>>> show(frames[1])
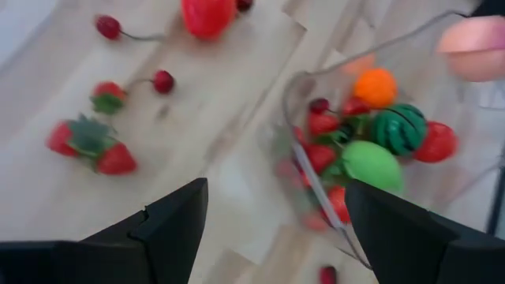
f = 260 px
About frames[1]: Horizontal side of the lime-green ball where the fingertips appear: left
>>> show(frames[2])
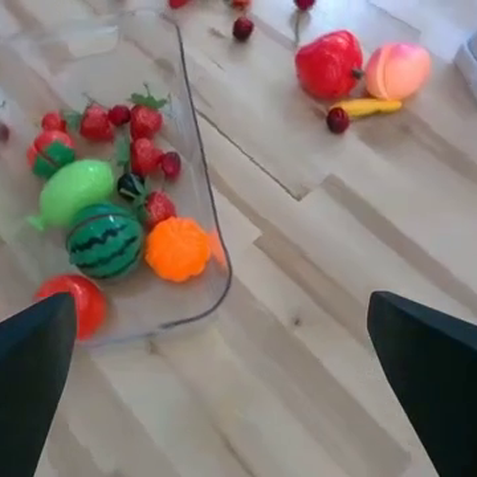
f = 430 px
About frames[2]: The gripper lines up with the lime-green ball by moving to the left.
